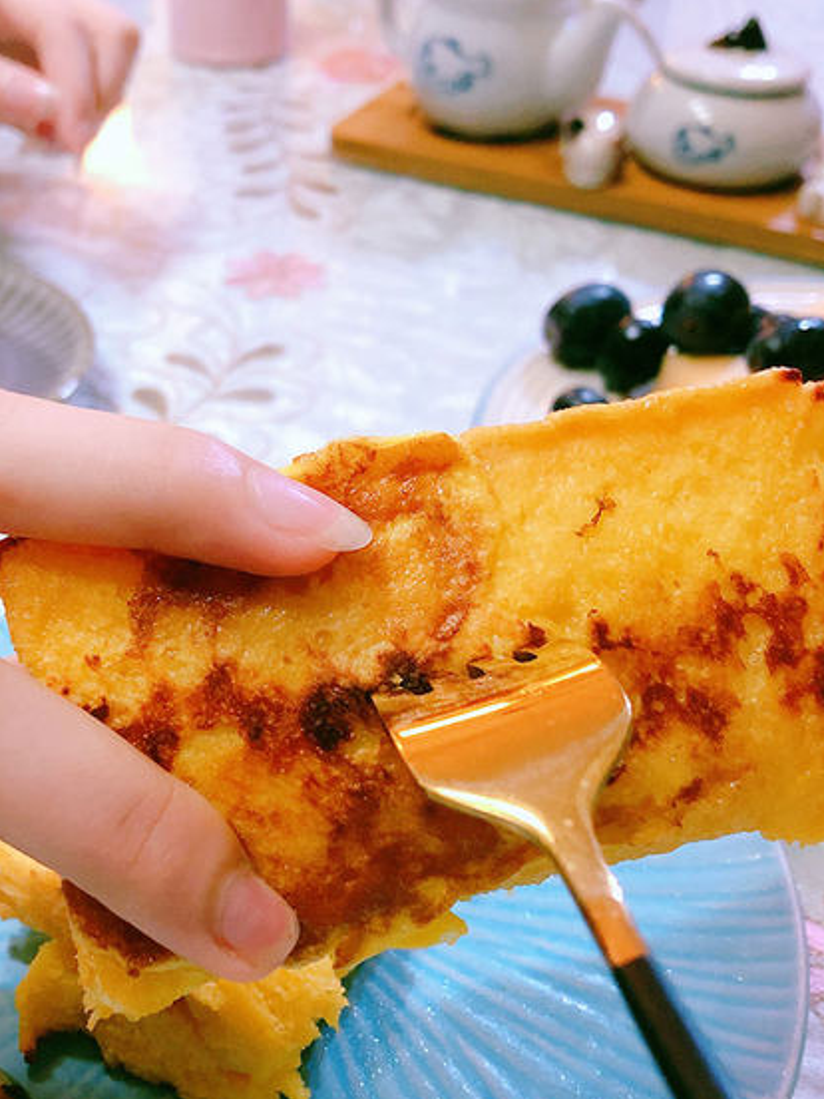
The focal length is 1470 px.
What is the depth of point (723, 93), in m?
0.474
